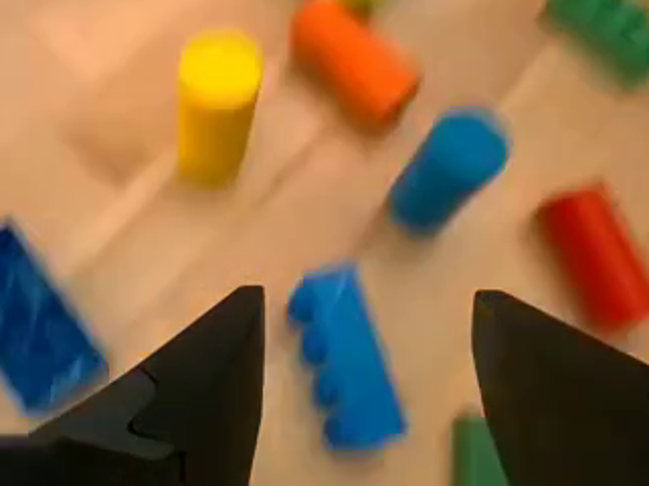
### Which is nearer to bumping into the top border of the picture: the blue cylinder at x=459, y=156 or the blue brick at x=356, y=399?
The blue cylinder.

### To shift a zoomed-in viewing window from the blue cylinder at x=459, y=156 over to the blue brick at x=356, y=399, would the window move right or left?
Left.

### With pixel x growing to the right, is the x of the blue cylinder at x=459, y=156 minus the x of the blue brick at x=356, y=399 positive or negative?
Positive.

